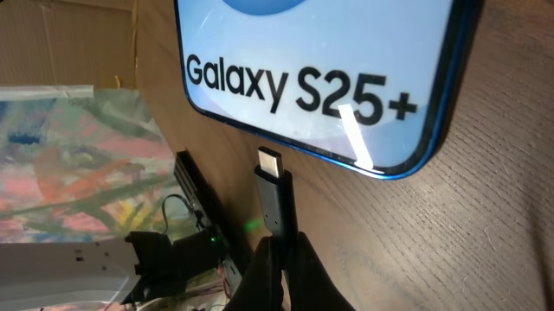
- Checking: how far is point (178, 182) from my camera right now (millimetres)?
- 563 mm
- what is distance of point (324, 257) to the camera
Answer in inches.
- 12.0 in
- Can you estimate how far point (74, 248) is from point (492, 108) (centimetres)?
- 40.5 cm
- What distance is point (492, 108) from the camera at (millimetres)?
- 168 mm
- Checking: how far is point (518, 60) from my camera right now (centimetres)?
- 15.6 cm
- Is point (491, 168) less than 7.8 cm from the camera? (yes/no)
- no
